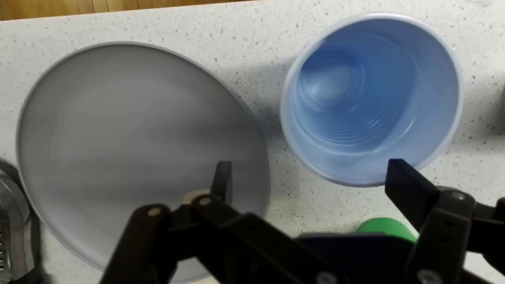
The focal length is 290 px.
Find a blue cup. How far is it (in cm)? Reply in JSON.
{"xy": [372, 98], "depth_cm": 24.4}
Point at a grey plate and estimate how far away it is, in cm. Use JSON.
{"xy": [134, 121], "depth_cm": 29.0}
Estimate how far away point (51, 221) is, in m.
0.323
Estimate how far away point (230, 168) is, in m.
0.150
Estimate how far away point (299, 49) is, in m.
0.260
